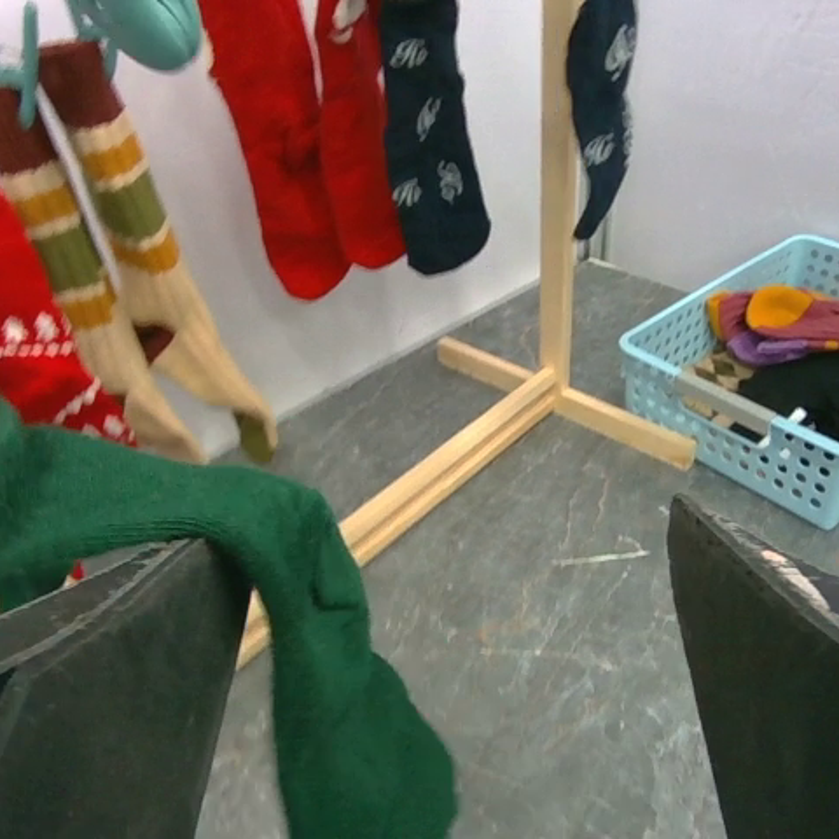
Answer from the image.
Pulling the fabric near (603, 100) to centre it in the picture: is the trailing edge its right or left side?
Right.
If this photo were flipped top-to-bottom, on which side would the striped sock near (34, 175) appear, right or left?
Left.
